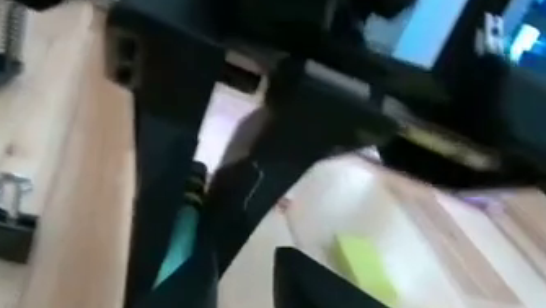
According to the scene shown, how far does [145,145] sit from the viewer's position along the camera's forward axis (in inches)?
5.15

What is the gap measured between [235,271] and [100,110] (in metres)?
0.151

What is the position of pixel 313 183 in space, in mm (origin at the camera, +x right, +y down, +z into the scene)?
(24, 19, 339)

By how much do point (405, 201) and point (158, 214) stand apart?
26.3 cm

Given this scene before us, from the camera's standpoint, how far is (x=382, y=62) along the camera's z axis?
14.2 centimetres

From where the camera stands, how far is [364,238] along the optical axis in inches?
11.37

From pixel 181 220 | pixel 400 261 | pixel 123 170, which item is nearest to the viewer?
pixel 181 220

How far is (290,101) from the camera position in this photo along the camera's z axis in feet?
0.427

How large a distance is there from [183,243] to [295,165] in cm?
3.6

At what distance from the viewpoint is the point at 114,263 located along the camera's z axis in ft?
0.673

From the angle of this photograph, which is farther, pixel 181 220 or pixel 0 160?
pixel 0 160

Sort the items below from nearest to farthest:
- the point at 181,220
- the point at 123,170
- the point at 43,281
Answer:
the point at 181,220 → the point at 43,281 → the point at 123,170

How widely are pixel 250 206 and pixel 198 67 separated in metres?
0.039

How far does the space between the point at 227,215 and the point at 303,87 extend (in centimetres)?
3.8

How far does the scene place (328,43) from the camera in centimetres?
13.5

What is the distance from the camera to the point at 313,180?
0.344 m

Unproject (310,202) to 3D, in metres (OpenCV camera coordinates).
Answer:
(0.021, 0.029, 0.314)

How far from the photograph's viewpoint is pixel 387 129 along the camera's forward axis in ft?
0.444

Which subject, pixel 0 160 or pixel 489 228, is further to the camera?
pixel 489 228

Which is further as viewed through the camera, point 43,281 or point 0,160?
point 0,160

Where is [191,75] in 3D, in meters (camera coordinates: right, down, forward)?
(-0.020, -0.019, 0.127)

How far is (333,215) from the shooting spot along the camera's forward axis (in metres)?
0.310

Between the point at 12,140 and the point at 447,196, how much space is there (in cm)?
30.0
